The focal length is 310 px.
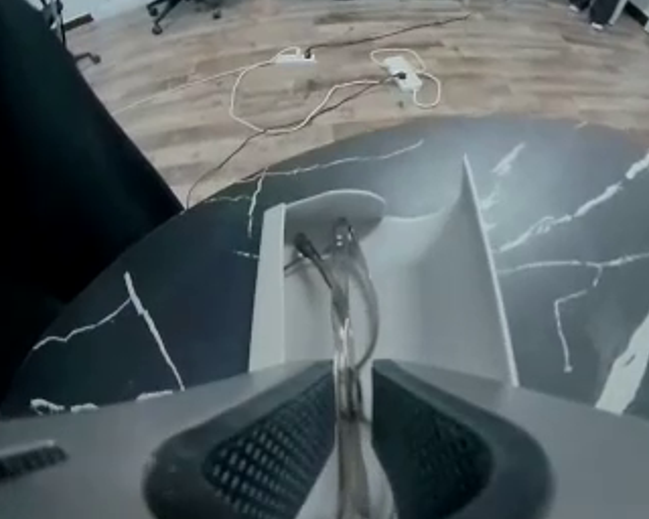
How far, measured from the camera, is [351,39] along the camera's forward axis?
1.309m

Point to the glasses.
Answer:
(341, 301)

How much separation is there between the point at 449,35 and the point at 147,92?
162.7cm

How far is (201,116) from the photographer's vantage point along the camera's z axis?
118.5 centimetres

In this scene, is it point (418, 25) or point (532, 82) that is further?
point (418, 25)

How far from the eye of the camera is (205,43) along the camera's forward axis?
139.3 centimetres

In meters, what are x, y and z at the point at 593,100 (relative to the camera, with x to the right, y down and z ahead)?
(1.348, -0.750, 1.075)

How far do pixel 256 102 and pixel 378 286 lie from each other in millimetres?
1282

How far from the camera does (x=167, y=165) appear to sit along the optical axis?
1.109 m

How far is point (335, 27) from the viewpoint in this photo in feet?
4.465

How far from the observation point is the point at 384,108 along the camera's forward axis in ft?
3.688

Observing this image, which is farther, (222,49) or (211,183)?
(222,49)

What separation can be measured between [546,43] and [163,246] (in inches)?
84.22

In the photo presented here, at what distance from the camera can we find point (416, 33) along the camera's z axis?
1.306 metres

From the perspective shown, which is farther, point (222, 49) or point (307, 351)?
point (222, 49)

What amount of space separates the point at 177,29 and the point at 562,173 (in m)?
2.197

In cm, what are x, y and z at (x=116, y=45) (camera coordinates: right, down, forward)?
(-142.4, -136.1, 152.5)

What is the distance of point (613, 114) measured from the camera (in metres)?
1.035
